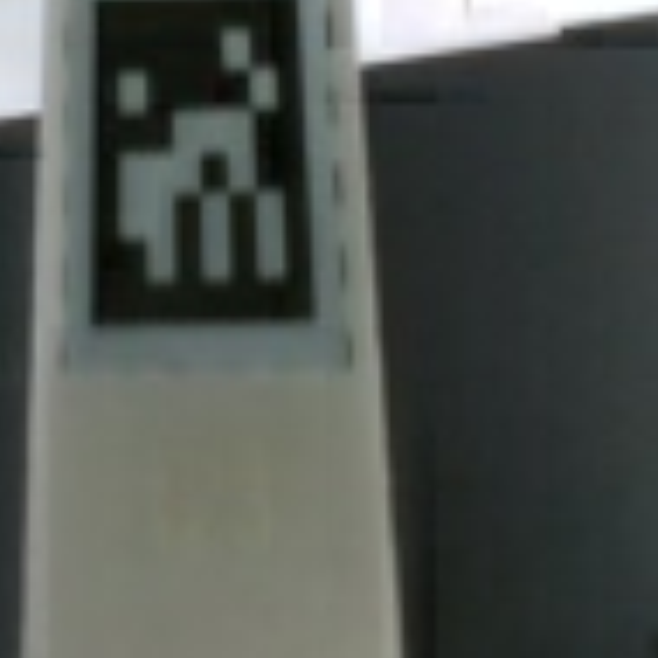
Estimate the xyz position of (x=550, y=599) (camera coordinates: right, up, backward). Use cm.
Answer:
(6.9, -4.8, -36.9)

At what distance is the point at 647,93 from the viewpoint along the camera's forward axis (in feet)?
0.82

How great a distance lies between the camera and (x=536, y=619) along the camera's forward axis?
377 millimetres

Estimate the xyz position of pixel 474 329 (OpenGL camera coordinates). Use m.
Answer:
(0.037, 0.000, -0.292)

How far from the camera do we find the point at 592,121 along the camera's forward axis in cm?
25.4

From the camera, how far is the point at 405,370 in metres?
0.30

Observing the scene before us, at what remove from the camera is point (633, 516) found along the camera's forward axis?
34.5 centimetres

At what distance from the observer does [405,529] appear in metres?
0.34

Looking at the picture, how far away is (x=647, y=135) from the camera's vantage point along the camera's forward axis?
0.26 m

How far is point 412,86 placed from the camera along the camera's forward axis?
0.24 m

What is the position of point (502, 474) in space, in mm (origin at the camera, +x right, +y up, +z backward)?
(49, -23, -329)

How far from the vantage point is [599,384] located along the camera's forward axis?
0.31 m
